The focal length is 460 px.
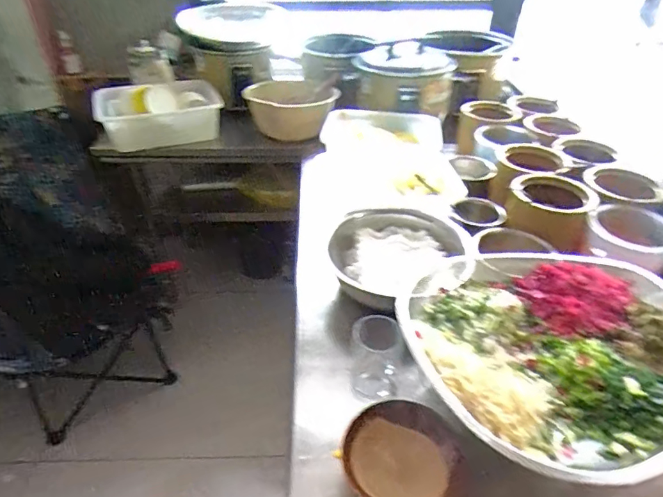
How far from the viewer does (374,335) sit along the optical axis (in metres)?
0.729

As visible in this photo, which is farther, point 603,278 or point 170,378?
point 170,378

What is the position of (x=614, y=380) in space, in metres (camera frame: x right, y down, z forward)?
(0.377, 0.175, 0.609)

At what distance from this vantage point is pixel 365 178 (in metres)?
1.657

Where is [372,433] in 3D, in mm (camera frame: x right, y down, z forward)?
(58, 261, 646)

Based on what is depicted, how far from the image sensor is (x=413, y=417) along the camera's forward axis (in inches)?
25.54

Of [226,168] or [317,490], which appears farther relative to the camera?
[226,168]

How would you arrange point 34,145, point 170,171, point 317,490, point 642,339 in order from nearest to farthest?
1. point 317,490
2. point 642,339
3. point 34,145
4. point 170,171

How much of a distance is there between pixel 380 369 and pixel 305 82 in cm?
129.1

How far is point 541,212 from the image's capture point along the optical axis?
3.222ft

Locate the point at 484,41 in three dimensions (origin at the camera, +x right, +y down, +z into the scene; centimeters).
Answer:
(59.4, -80.0, 177.3)

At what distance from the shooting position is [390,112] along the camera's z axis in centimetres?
150.3

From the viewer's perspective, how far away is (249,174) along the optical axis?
1.780m

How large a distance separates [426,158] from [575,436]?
3.674 ft

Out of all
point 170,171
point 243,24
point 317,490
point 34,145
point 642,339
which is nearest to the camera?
point 317,490

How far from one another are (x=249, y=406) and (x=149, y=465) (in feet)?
1.822

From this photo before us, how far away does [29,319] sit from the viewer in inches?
60.64

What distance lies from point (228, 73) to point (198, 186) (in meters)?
0.460

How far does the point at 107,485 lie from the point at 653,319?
5.649 feet

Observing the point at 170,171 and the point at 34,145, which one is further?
the point at 170,171

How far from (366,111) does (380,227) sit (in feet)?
2.067

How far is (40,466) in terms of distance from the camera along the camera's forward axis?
1538 mm

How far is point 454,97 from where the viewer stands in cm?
169.5
